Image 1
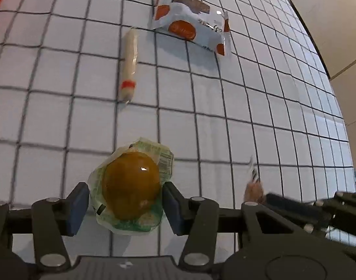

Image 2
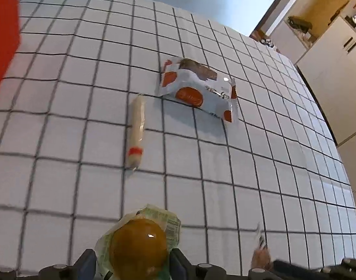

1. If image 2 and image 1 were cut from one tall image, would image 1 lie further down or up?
down
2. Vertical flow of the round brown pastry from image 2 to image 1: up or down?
up
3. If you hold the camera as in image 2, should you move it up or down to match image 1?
down
